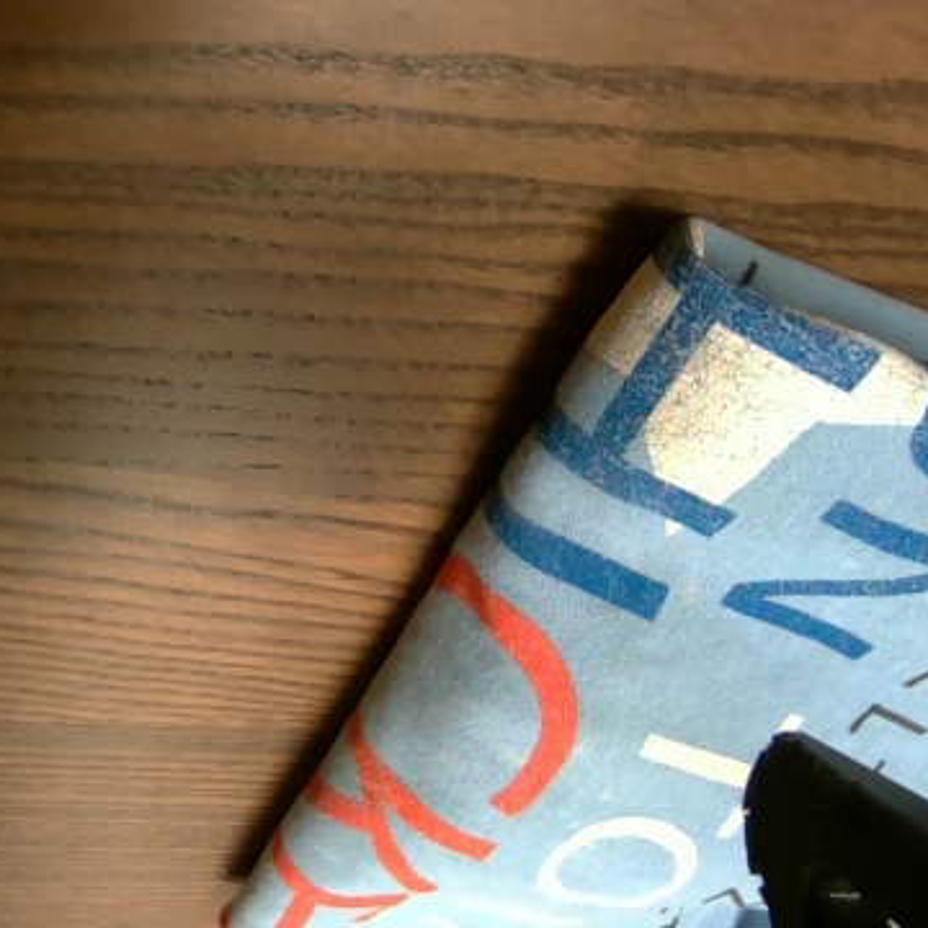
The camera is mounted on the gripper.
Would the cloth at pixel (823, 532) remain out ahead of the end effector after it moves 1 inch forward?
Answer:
Yes
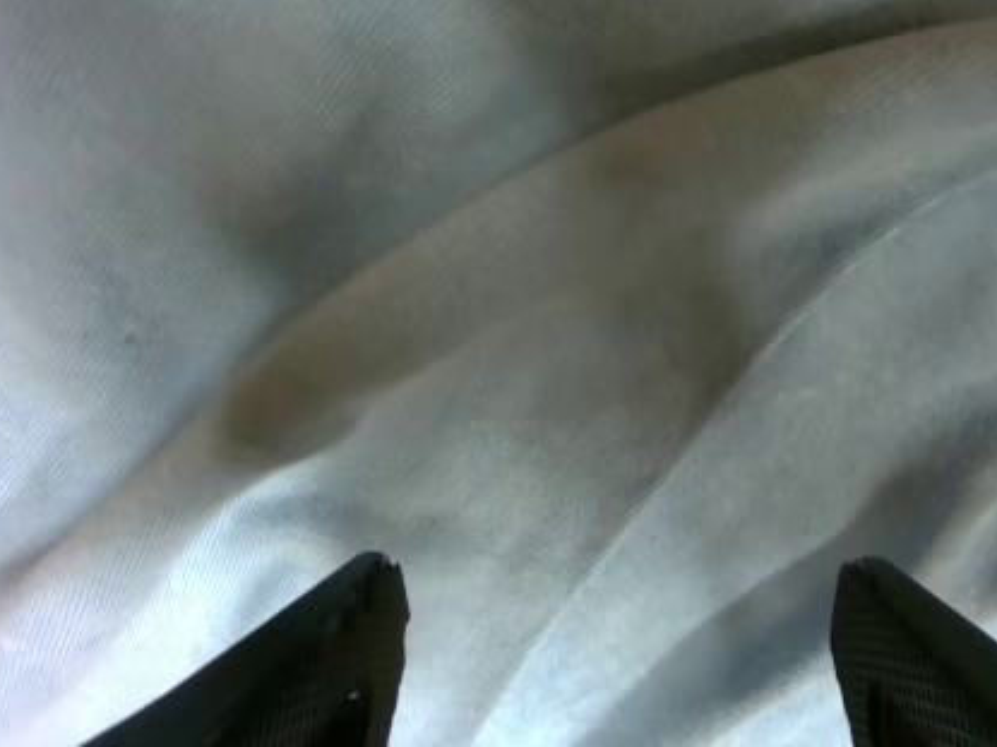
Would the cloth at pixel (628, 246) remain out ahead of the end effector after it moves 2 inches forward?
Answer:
No
